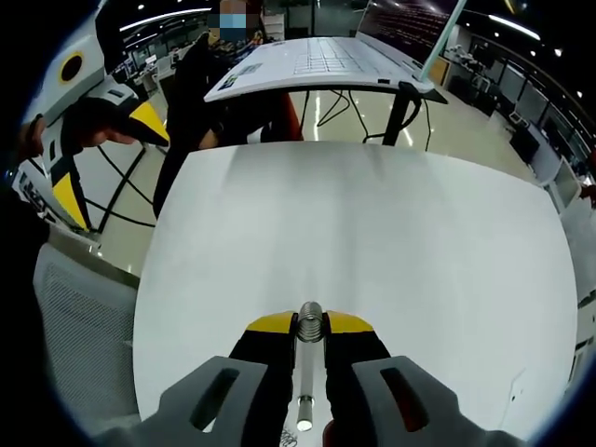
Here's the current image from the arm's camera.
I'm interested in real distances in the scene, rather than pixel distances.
### Find the distance between point column 294, row 302 and point column 155, row 125.
20.4 centimeters

### Please tell me the depth of point column 366, row 283 as seen from the camera.
19.8 centimeters

### I'd like the distance from the camera to point column 174, row 354.
15.5 centimeters

### Point column 412, row 261 and point column 296, row 177: distance?
18.9 centimeters

### How far does the camera sit from point column 412, row 261?
20.8 centimeters

